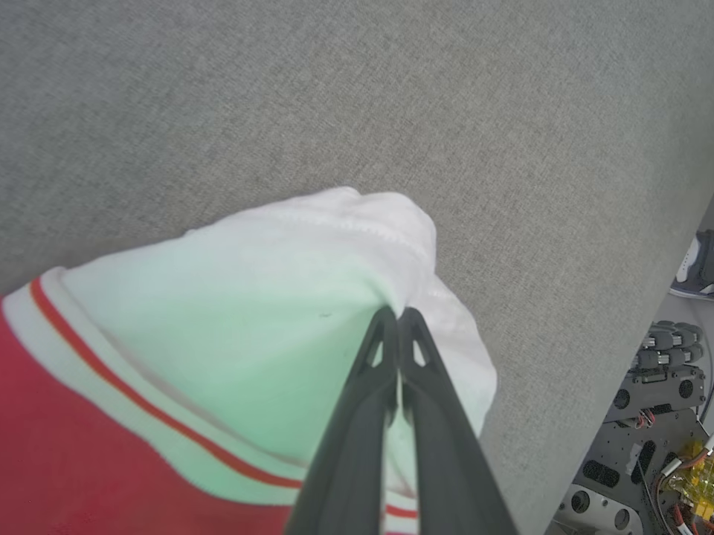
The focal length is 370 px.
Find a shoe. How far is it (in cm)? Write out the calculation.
Position in the image: (700, 270)
Edges: (690, 297), (709, 230)
Size in pixels = sqrt((709 - 690)**2 + (297 - 230)**2) = 70 px
Actual size ~ 12.4 cm
Depth = focal length * actual size / size in pixels = 370 * 12.4 / 70 = 65.5 cm
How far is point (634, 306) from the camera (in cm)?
21.2
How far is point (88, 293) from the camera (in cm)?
11.9
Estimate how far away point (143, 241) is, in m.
0.128
